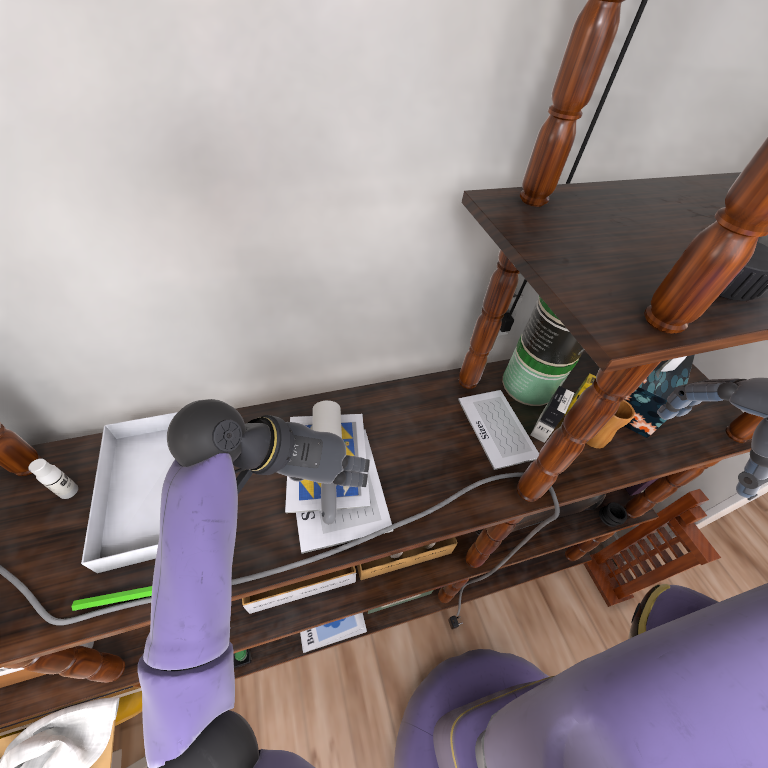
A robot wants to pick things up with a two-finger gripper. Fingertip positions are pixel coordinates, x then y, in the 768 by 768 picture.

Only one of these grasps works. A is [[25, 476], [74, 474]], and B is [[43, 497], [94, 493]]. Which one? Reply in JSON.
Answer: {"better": "A", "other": "misses"}

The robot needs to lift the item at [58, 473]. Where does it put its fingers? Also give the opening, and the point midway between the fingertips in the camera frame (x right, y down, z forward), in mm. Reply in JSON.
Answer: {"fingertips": [[33, 487], [65, 463]], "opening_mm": 48, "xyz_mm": [-516, 141, 619]}

